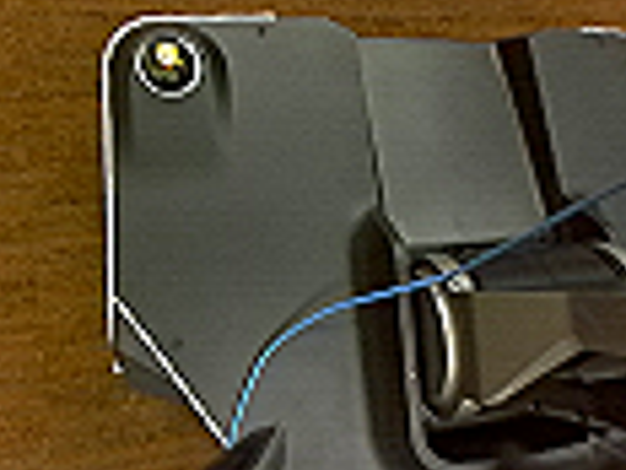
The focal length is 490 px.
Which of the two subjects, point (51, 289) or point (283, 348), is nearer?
point (283, 348)

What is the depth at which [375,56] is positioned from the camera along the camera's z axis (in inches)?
20.55

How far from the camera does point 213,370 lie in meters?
0.395

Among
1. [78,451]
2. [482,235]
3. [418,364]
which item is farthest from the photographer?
[78,451]

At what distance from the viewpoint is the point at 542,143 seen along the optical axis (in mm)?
509

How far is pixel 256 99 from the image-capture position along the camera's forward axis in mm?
448

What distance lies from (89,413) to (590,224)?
0.652m

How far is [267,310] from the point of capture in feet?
1.341

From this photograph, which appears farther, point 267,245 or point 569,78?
point 569,78

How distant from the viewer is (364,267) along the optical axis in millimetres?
426

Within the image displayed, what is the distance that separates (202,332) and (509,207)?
332 mm

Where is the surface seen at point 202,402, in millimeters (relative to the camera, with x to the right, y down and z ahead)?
(-85, 130, 388)

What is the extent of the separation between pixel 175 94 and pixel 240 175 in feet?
0.290

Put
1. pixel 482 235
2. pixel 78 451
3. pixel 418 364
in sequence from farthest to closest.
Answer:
pixel 78 451, pixel 482 235, pixel 418 364

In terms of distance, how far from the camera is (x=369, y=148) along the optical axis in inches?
17.90

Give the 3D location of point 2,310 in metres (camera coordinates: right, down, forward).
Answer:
(-0.396, 0.097, 0.659)

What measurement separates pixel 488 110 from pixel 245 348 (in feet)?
1.190

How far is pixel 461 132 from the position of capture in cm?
51.8

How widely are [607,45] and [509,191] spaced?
21.4 centimetres

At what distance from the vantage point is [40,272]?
0.669m

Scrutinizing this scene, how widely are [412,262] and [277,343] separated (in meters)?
0.126

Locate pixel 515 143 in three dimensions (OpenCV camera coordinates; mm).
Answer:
(223, -101, 525)

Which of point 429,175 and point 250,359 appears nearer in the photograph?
point 250,359
